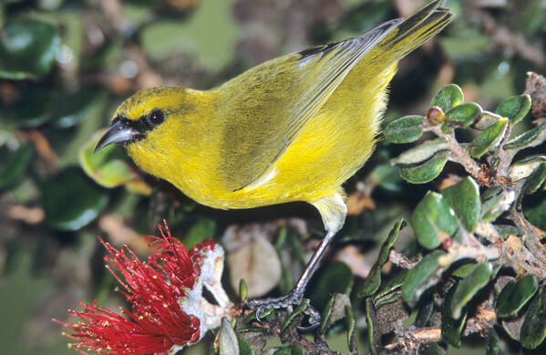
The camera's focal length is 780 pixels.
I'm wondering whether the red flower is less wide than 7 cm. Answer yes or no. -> Yes.
